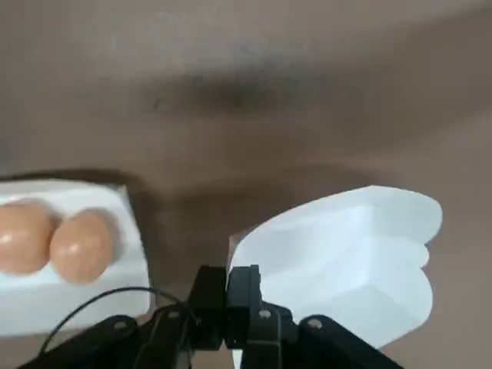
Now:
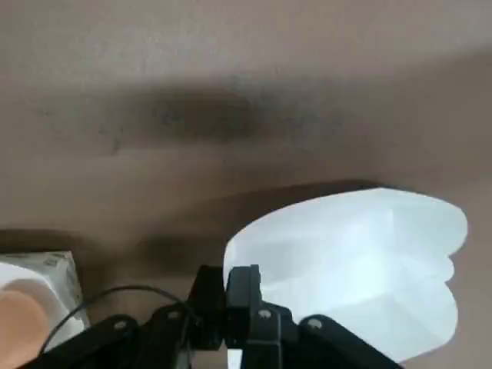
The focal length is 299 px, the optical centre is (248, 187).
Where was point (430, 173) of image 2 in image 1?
[404, 121]
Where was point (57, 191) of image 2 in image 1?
[114, 139]
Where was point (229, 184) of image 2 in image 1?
[242, 132]
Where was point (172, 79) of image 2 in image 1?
[197, 50]
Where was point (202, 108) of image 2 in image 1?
[220, 72]
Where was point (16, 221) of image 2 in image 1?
[86, 162]
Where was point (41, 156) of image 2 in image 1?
[102, 113]
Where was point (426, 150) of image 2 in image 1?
[399, 101]
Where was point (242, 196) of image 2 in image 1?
[252, 141]
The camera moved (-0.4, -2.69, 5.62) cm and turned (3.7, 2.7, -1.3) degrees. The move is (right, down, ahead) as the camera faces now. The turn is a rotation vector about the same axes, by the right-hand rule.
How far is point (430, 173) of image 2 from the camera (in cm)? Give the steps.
In image 1: (404, 121)
Lens distortion: small
Corrected for the turn = (404, 121) rotated by (-3.7, -2.7, 1.3) degrees = (386, 146)
Disparity in x = 386 - 430 = -44 px
Pixels from centre = 386 - 248 = 138 px
Depth = (focal length * move right - pixels from centre * move ahead) / disparity = (299 * (-0.4) - 138 * 5.62) / (-44) = (-119.6 - 775.56) / (-44) = -895.16 / (-44) = 20.3 cm
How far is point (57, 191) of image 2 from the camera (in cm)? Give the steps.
In image 1: (114, 139)
Lens distortion: small
Corrected for the turn = (114, 139) rotated by (-3.7, -2.7, 1.3) degrees = (99, 155)
Disparity in x = 99 - 57 = 42 px
Pixels from centre = 99 - 248 = -149 px
Depth = (focal length * move right - pixels from centre * move ahead) / disparity = (299 * (-0.4) - (-149) * 5.62) / 42 = (-119.6 - (-837.38)) / 42 = 717.78 / 42 = 17.1 cm
